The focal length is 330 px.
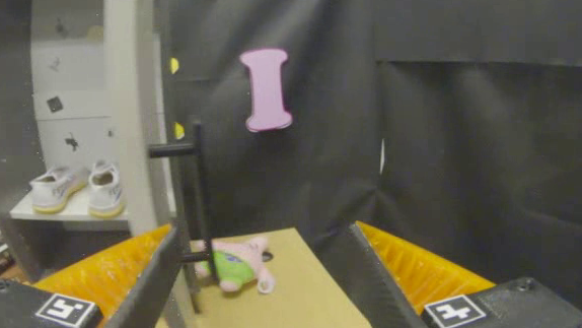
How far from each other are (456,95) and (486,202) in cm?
39.5

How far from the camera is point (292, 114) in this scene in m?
1.176

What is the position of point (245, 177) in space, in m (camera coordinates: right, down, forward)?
(-0.161, 0.057, 1.196)

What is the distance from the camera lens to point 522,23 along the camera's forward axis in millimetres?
637

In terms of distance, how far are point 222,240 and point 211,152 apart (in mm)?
347

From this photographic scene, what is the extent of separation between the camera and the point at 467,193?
972 mm

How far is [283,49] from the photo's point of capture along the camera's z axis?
1081 millimetres

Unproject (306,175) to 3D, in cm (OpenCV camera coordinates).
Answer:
(6.0, 5.0, 126.8)

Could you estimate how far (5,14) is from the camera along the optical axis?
1.409ft

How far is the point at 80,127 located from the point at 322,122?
32.65 inches

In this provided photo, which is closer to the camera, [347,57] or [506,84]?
[506,84]

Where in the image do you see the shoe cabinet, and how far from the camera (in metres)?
(6, 88), 0.484 metres

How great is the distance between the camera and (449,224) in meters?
1.054

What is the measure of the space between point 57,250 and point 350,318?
2.404 feet

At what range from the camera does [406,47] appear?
41.26 inches

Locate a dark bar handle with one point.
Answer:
(204, 191)

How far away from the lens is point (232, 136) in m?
1.130

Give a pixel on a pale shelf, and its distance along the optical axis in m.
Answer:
(69, 218), 0.529 m

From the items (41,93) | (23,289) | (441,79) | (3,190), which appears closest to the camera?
(23,289)

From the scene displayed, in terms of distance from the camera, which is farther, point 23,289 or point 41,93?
point 41,93
